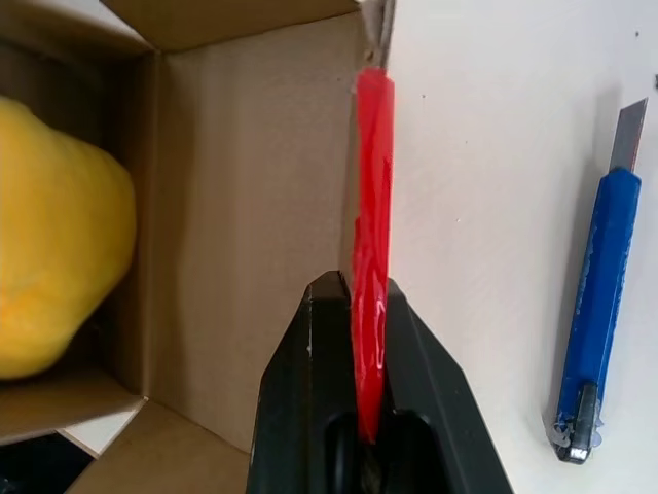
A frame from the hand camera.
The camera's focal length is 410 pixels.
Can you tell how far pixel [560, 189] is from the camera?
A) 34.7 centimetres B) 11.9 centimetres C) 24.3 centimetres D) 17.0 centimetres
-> D)
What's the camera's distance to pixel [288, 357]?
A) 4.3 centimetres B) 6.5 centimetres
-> B)
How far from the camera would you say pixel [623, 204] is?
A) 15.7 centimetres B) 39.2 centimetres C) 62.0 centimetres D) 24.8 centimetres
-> A)
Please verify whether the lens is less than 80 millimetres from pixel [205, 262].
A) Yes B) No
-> B)
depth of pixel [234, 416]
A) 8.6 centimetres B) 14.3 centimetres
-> B)
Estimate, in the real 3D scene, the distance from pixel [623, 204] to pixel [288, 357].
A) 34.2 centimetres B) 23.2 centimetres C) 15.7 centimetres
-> C)
